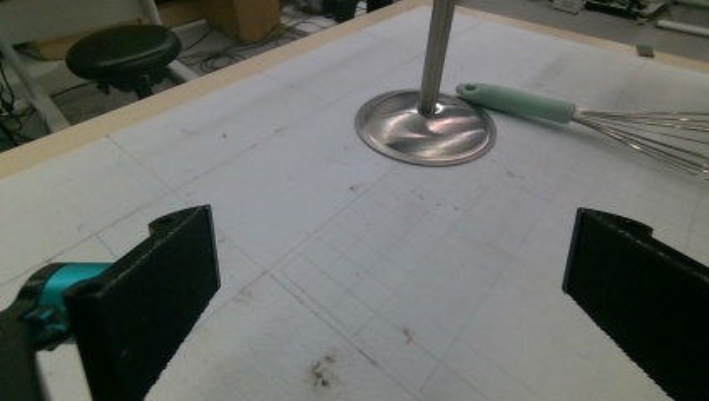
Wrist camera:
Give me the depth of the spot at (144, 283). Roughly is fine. 63 millimetres
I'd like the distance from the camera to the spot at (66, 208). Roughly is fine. 300 millimetres
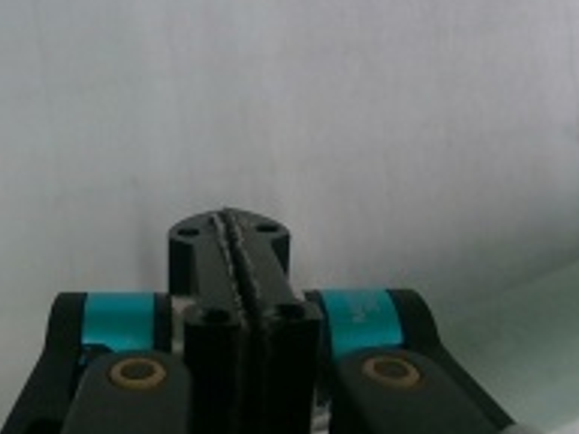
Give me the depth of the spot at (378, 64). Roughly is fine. 123 millimetres
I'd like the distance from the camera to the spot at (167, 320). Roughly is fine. 79 millimetres
